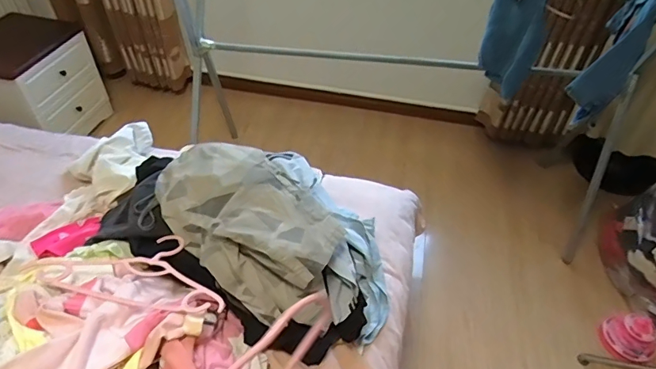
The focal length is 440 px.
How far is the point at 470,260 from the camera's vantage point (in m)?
1.91

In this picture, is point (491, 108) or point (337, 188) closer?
point (337, 188)

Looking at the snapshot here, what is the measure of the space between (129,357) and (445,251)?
1449 millimetres

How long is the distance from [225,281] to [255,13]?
1674 mm

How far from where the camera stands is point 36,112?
1.80m

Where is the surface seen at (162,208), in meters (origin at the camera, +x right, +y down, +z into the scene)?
(-0.364, 0.053, 0.971)

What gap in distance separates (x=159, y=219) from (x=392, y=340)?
2.058 feet

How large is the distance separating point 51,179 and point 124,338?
886 mm

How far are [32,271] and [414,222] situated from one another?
1023mm

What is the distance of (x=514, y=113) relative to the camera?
2.19 meters

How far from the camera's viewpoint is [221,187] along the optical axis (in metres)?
0.91

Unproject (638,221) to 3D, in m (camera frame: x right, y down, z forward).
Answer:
(1.217, 0.144, 1.734)

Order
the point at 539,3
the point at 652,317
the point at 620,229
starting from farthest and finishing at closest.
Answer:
the point at 620,229, the point at 652,317, the point at 539,3

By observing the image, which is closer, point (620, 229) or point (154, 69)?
point (620, 229)

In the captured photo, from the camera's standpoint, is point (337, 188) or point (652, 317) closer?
point (337, 188)

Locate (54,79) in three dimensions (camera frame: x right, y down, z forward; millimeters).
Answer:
(-1153, -442, 1867)

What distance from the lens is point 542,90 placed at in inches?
75.79

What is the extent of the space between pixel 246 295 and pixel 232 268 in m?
0.06

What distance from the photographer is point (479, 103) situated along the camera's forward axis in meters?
2.25

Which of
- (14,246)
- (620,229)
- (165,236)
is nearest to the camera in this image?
(165,236)

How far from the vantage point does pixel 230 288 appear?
2.809 feet

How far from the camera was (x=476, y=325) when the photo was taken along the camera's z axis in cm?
172.2

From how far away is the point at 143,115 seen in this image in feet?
7.77
